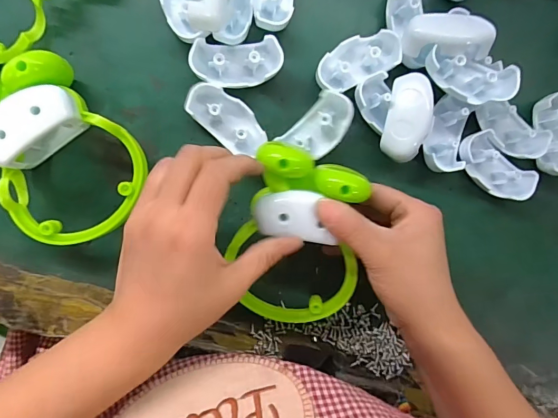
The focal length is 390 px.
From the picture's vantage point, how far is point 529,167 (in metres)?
0.33

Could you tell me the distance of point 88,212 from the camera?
30.6 centimetres

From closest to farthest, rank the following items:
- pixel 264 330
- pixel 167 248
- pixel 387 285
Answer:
pixel 167 248 → pixel 387 285 → pixel 264 330

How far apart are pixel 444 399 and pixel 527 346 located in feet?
0.46

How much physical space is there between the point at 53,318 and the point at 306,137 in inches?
9.63

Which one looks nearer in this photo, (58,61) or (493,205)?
(58,61)

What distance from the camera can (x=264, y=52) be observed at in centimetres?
30.8

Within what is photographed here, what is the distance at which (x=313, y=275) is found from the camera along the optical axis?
327mm

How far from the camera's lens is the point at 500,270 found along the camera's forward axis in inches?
13.60

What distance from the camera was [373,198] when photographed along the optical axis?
0.29m

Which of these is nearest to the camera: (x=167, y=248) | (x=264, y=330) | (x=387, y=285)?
(x=167, y=248)

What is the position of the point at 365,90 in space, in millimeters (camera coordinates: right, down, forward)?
(71, -98, 323)

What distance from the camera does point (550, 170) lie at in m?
0.32

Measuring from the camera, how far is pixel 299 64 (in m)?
0.32

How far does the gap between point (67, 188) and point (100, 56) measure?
10.6cm

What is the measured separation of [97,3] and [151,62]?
0.202 ft

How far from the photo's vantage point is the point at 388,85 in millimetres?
310

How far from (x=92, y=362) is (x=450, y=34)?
32.8 cm

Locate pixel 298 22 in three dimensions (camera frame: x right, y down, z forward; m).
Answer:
(0.015, -0.149, 0.313)

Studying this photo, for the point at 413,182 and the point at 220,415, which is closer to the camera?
the point at 220,415

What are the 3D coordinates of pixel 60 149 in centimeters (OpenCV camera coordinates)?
(-16.9, -4.6, 30.4)

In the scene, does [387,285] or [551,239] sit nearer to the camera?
[387,285]

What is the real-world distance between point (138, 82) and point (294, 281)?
202 millimetres
